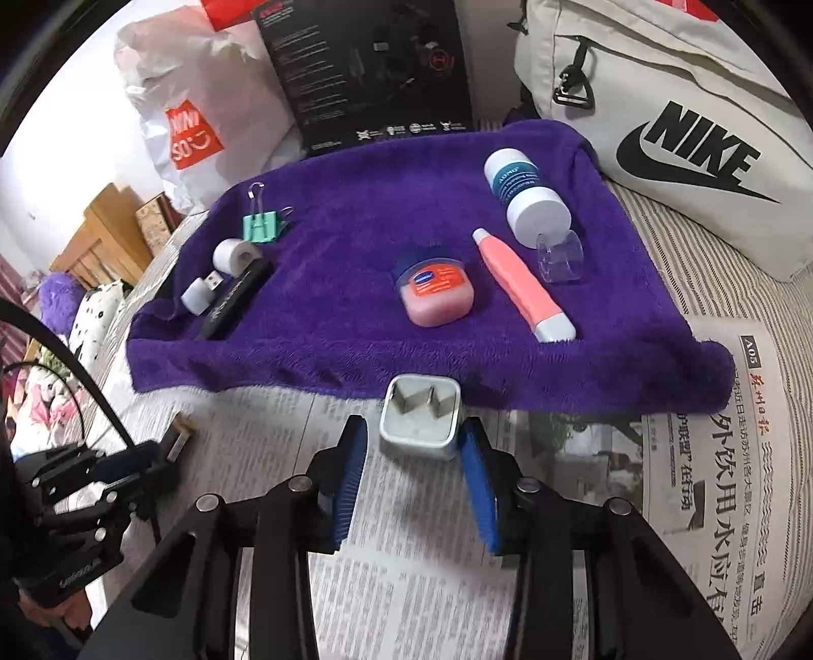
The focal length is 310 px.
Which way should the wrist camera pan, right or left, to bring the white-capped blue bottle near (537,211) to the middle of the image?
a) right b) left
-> a) right
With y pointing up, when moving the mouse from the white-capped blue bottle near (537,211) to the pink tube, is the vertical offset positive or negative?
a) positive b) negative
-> b) negative
